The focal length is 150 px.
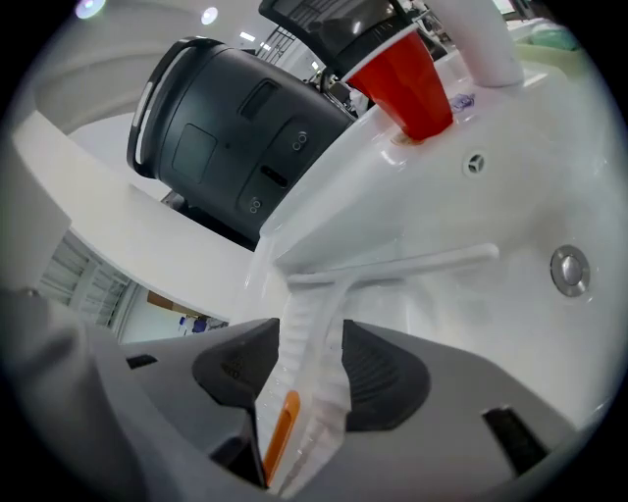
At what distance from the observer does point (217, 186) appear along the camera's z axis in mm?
394

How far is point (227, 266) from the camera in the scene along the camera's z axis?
0.43 m

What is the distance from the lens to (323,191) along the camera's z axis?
19.9 cm

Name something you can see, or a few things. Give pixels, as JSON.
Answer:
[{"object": "drain", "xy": [569, 268]}, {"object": "blade", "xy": [402, 267]}]

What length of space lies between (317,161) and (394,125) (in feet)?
0.36

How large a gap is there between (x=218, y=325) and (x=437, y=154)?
819 millimetres

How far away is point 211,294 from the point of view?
36.2 cm

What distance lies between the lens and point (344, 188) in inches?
6.57

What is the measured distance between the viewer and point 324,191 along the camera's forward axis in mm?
198

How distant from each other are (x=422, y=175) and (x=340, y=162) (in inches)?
4.10

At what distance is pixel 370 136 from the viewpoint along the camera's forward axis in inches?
5.63

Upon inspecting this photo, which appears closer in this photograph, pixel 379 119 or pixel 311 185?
pixel 379 119

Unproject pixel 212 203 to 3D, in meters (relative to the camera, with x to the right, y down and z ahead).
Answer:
(-0.344, -0.153, 0.433)

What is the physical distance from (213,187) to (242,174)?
4.44 inches

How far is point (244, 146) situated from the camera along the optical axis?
0.33 metres

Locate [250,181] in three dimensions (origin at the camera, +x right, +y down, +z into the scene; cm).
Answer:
(-18.7, -19.8, 39.7)

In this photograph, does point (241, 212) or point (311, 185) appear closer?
point (311, 185)

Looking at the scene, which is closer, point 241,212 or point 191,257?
point 191,257
